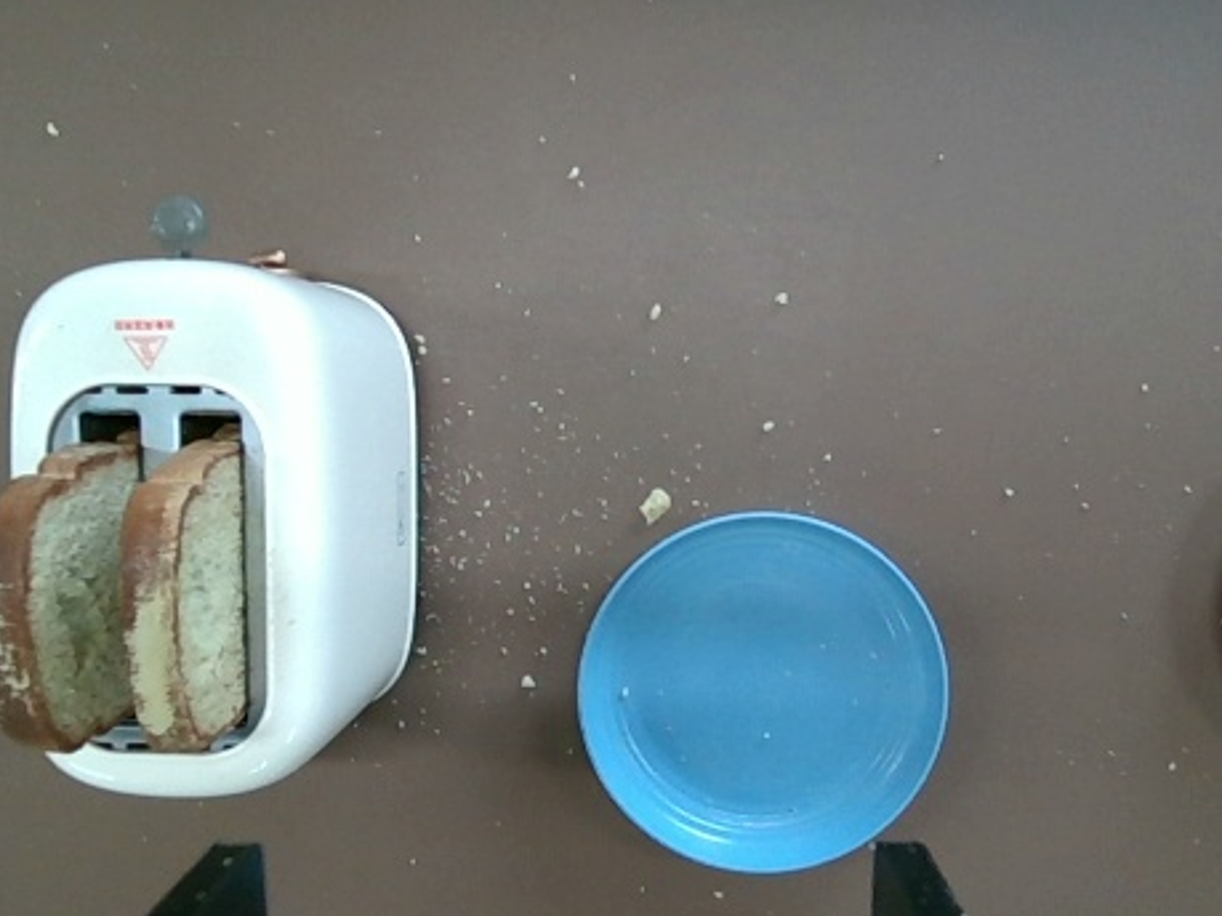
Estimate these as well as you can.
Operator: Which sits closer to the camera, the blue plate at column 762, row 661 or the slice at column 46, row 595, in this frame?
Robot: The slice
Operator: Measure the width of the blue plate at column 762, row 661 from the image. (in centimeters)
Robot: 19.6 cm
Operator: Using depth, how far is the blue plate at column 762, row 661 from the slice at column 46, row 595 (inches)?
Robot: 13.8 in
